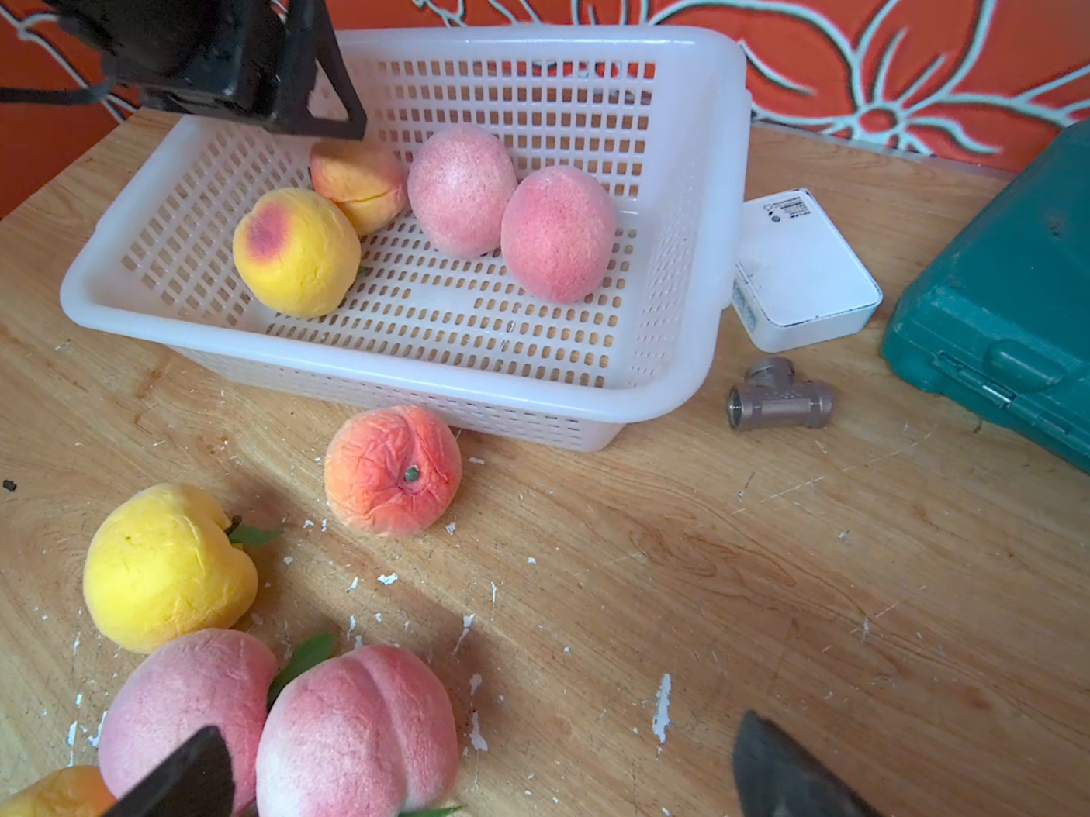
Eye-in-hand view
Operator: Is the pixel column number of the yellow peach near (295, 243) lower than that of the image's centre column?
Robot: yes
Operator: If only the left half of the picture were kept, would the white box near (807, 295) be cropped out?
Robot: yes
